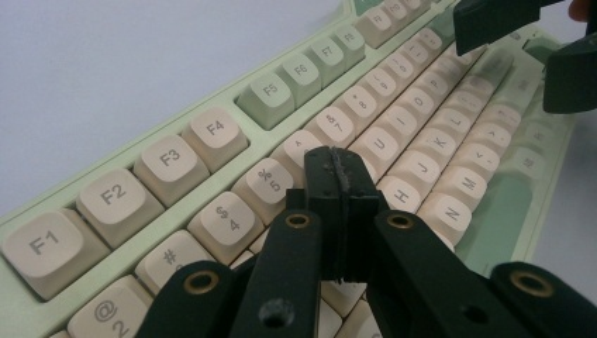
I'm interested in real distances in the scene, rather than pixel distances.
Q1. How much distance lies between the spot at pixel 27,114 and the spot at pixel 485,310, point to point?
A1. 183 mm

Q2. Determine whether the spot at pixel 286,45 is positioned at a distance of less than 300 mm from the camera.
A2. Yes

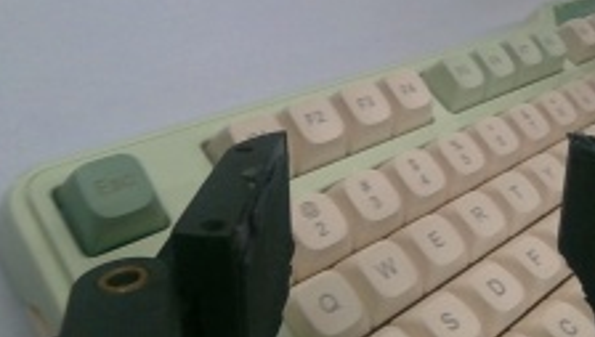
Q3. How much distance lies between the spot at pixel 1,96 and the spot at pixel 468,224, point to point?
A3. 150 mm

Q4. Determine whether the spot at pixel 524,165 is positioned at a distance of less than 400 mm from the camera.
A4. Yes

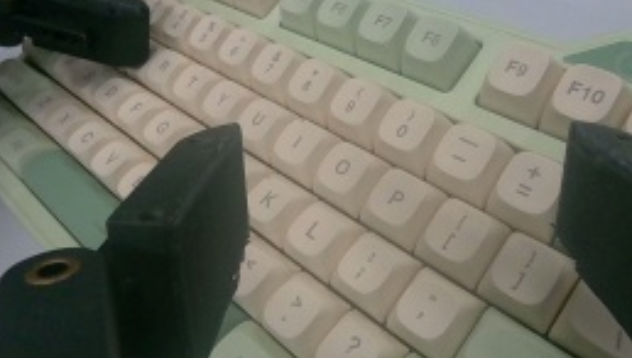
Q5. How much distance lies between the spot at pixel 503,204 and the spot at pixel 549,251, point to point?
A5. 15 mm

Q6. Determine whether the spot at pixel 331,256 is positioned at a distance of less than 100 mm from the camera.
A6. No

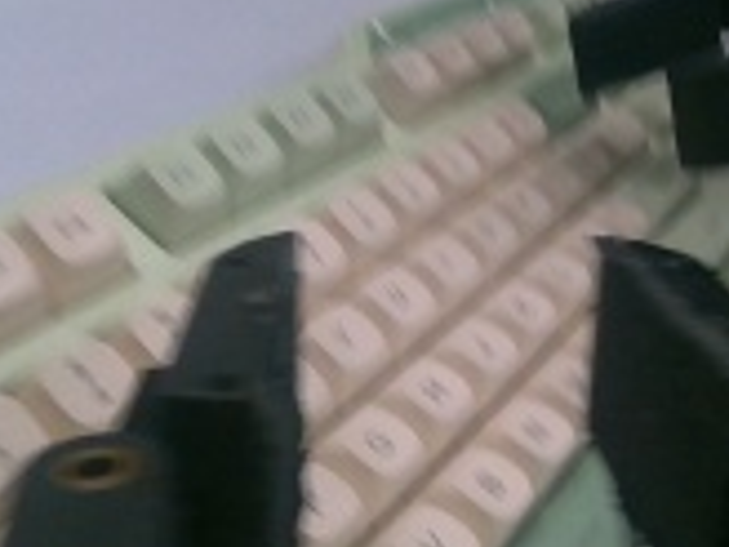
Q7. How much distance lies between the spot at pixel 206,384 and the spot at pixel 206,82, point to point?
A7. 226 mm

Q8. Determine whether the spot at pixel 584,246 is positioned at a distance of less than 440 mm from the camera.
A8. Yes

